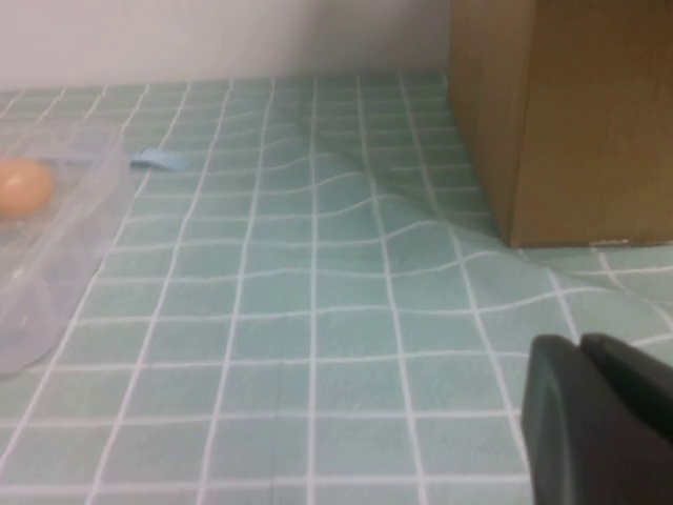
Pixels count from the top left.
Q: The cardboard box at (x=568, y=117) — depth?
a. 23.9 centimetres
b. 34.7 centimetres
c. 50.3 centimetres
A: b
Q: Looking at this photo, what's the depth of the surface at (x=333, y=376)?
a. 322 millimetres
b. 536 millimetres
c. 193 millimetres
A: a
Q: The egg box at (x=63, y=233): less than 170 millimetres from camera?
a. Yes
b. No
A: b
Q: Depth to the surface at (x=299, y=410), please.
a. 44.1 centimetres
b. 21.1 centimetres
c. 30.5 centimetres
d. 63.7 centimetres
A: c
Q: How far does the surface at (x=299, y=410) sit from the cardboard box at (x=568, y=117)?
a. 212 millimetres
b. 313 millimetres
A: a
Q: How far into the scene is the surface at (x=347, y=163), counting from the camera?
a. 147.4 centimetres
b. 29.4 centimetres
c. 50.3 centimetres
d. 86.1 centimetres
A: c
